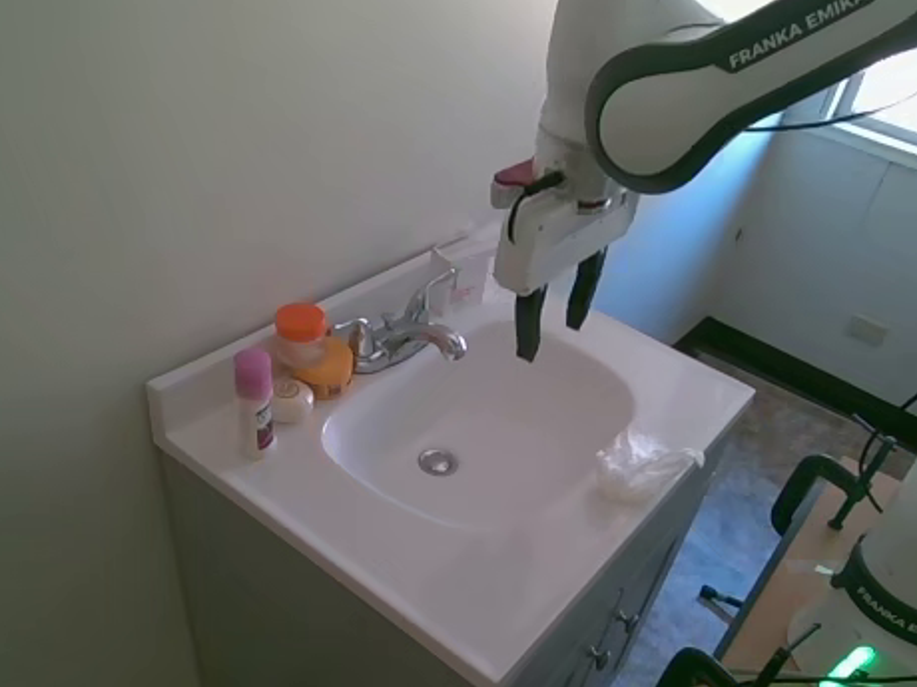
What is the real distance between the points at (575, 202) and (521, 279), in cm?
8.6
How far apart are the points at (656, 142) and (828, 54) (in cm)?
11.3
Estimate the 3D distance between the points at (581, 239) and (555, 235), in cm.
4.8
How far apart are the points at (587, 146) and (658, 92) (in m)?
0.14
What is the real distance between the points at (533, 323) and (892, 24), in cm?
37.8
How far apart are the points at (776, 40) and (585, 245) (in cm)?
28.2
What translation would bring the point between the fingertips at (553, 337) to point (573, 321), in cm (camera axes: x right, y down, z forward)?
2.4, -2.1, 2.2
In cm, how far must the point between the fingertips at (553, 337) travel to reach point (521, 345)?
5.2
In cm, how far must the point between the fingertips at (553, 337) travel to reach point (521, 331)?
6.1
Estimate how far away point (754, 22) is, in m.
0.50
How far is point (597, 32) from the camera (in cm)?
61.0
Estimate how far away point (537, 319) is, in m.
0.77
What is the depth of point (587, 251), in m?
0.77
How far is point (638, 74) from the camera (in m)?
0.54
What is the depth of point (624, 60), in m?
0.55
